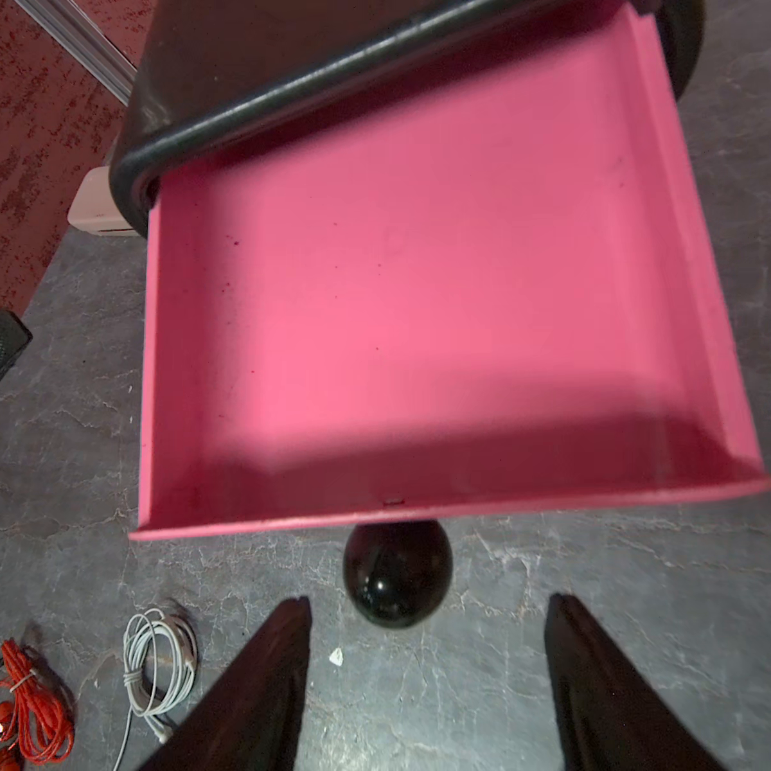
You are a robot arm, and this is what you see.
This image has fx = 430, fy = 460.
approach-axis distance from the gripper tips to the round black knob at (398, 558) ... 0.7 inches
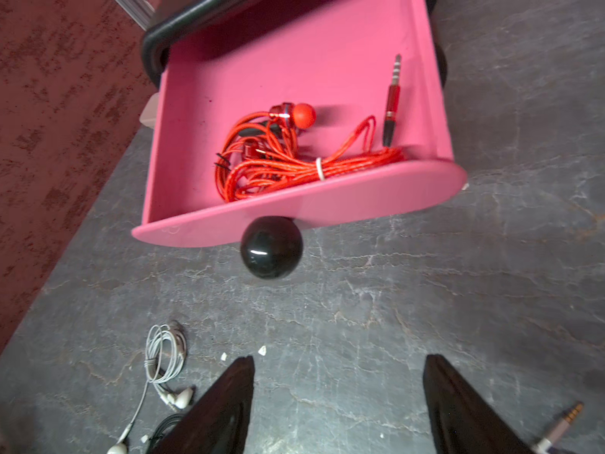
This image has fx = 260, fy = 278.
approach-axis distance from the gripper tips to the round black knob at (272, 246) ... 1.5 inches
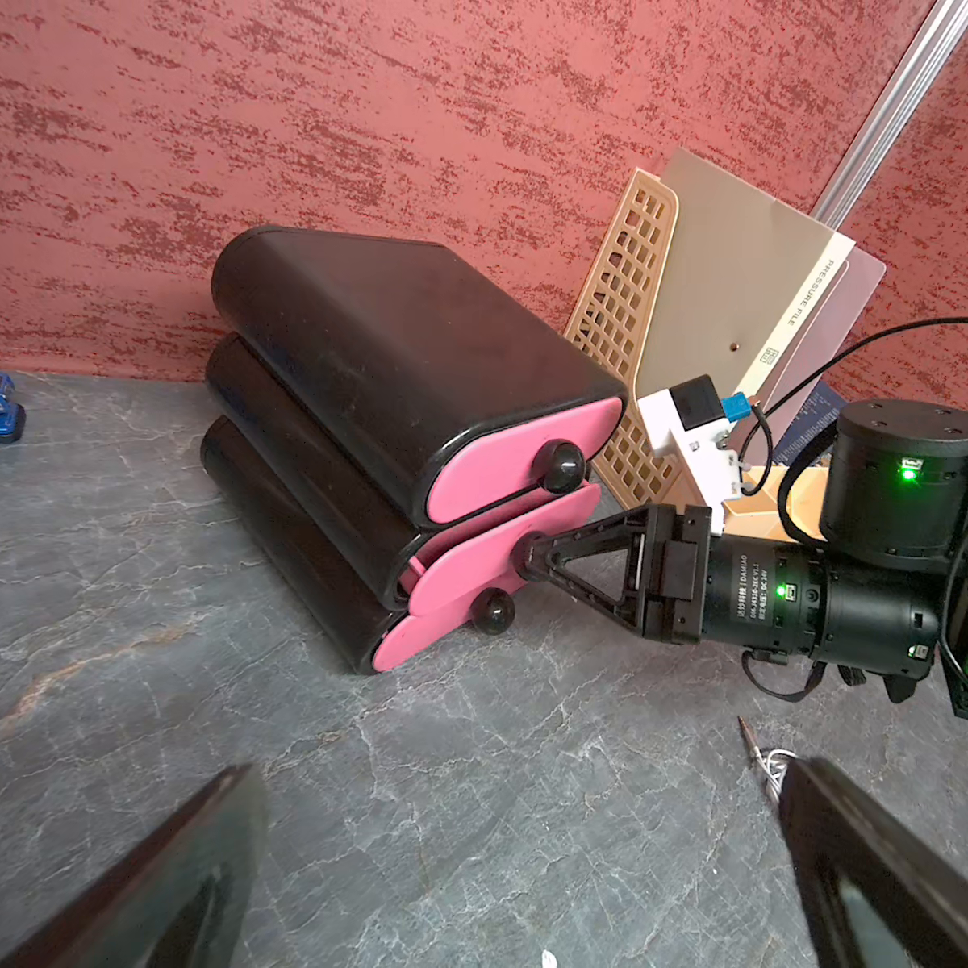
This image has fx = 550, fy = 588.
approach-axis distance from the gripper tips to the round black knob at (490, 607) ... 9.2 inches
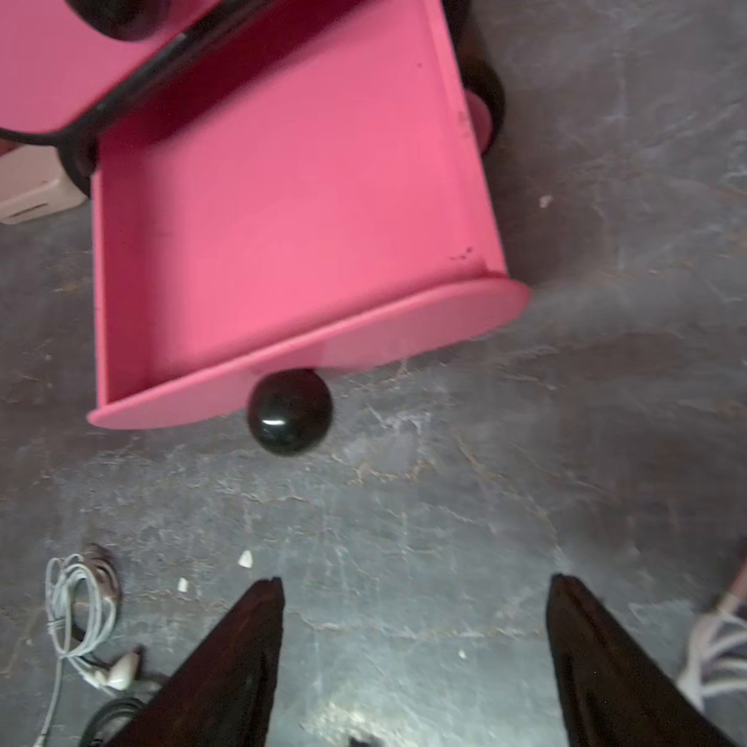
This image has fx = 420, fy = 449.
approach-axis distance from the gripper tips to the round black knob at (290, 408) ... 2.3 inches
